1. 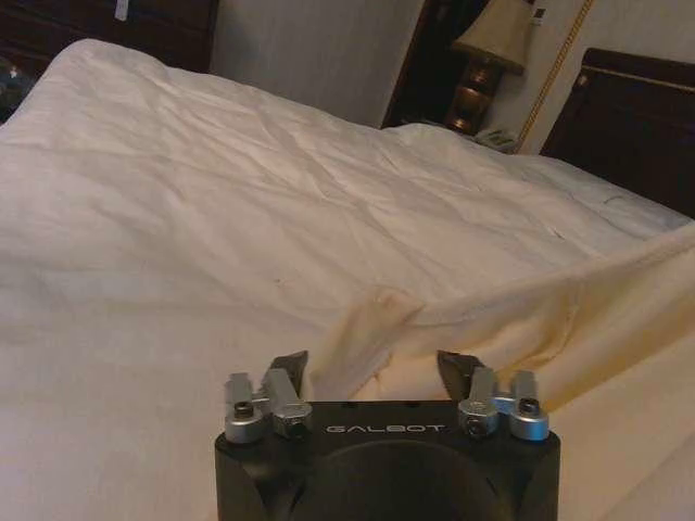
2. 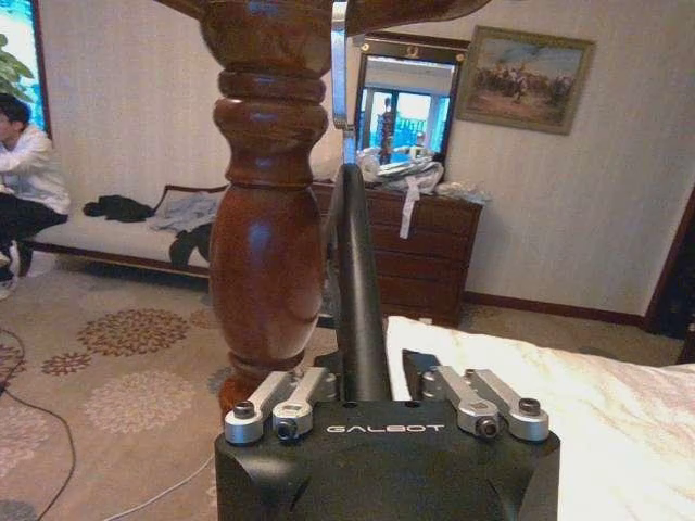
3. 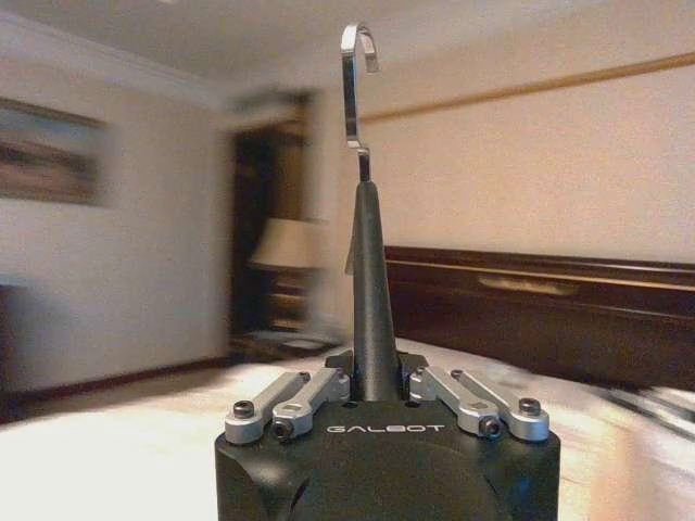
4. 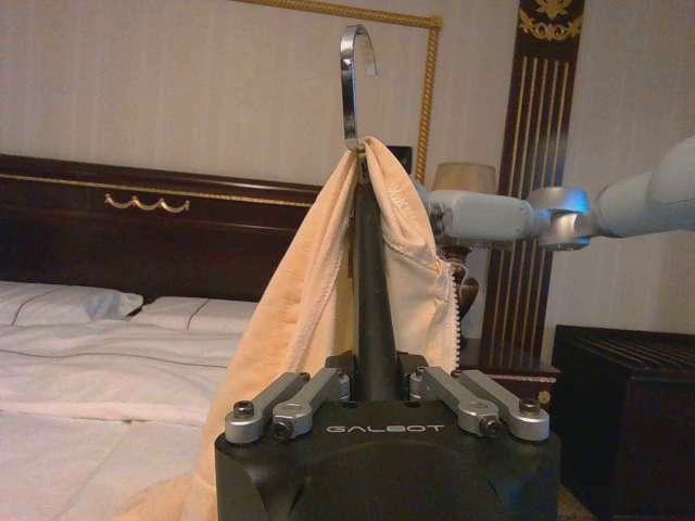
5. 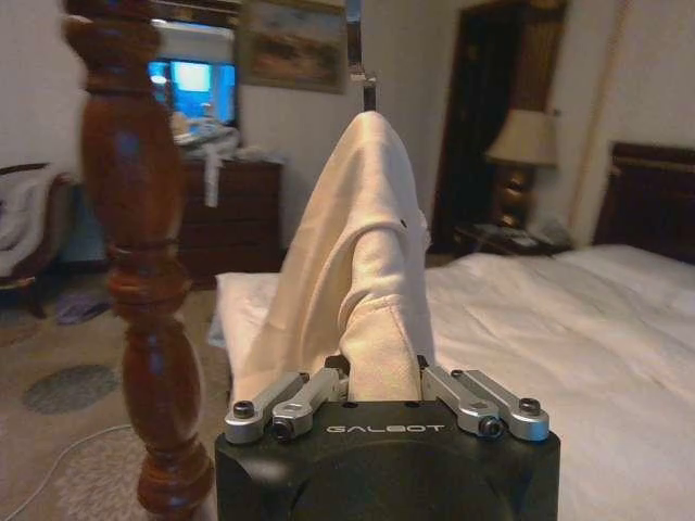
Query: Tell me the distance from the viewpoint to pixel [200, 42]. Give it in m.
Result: 2.96 m
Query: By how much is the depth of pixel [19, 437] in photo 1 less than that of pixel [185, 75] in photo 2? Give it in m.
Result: 2.99 m
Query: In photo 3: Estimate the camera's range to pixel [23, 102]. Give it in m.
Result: 2.75 m
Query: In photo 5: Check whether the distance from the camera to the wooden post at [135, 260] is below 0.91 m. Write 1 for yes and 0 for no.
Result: 1
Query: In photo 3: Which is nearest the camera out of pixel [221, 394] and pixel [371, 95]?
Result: Pixel [221, 394]
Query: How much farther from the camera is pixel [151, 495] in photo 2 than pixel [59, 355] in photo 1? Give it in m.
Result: 1.22 m
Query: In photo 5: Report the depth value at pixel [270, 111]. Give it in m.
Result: 3.32 m
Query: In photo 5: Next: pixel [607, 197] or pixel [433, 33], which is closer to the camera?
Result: Pixel [607, 197]
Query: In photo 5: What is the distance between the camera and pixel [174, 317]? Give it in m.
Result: 0.43 m
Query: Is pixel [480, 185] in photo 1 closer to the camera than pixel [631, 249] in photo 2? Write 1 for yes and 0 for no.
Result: 1
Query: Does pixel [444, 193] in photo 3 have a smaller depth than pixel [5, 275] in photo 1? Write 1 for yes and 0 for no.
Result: 0
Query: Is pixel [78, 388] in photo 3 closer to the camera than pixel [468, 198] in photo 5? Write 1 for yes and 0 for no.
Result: 1
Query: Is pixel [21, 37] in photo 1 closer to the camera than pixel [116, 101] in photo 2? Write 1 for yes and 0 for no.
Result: 1
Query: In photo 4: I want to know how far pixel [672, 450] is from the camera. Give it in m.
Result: 1.57 m
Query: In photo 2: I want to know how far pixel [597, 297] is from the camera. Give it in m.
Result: 3.48 m
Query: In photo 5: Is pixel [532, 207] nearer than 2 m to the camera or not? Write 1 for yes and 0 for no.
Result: 0
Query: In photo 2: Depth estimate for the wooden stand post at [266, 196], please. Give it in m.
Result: 0.27 m
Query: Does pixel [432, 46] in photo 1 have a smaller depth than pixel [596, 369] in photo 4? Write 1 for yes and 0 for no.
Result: 0
